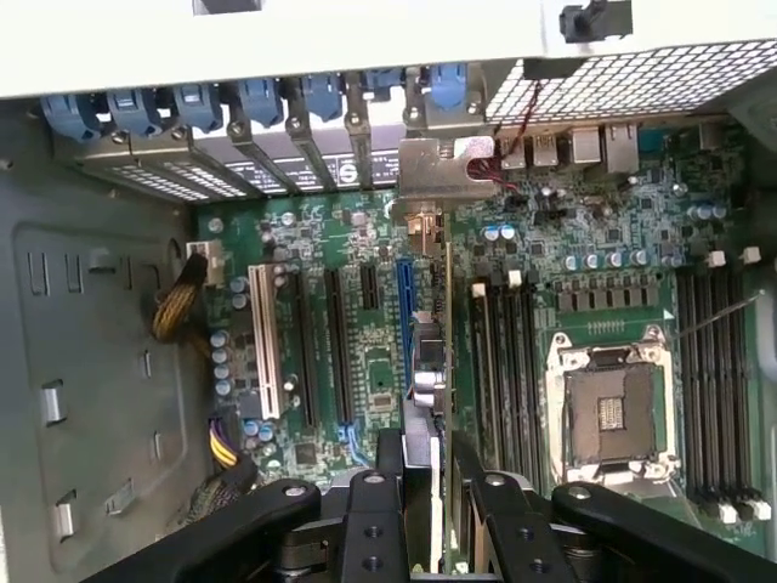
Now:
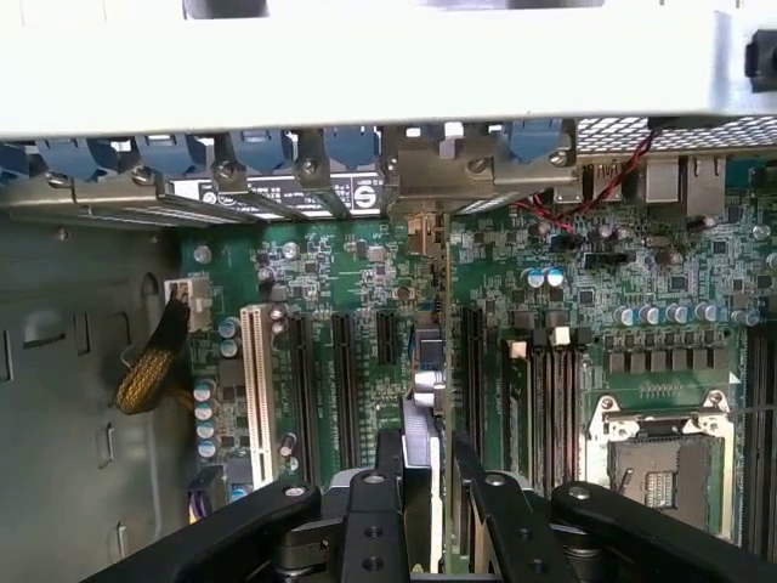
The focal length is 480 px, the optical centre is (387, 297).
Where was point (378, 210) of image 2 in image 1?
[358, 183]
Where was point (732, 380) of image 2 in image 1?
[667, 316]
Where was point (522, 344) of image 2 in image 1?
[481, 285]
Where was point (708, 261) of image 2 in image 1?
[638, 216]
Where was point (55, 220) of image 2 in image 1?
[111, 178]
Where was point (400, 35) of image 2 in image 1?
[343, 17]
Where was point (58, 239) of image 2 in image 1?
[110, 197]
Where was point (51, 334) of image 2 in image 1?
[107, 264]
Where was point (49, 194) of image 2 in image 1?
[112, 149]
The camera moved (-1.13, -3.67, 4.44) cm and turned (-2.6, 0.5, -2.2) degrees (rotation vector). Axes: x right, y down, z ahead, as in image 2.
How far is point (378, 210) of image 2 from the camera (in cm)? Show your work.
Match in image 1: (358, 183)
Lens distortion: small
With the camera's turn undone = (358, 183) rotated by (2.6, -0.5, 2.2) degrees = (358, 159)
Parallax in y = 159 - 210 = -51 px
Pixels from centre = 159 - 297 = -138 px
Depth = (focal length * move down - pixels from centre * move ahead) / parallax = (480 * (-3.67) - (-138) * 4.44) / (-51) = (-1761.6 - (-612.72)) / (-51) = -1148.88 / (-51) = 22.5 cm
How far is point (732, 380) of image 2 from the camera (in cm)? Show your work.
Match in image 1: (667, 316)
Lens distortion: small
With the camera's turn undone = (667, 316) rotated by (2.6, -0.5, 2.2) degrees = (661, 305)
Parallax in y = 305 - 380 = -75 px
Pixels from centre = 305 - 297 = 8 px
Depth = (focal length * move down - pixels from centre * move ahead) / parallax = (480 * (-3.67) - 8 * 4.44) / (-75) = (-1761.6 - 35.52) / (-75) = -1797.12 / (-75) = 24.0 cm
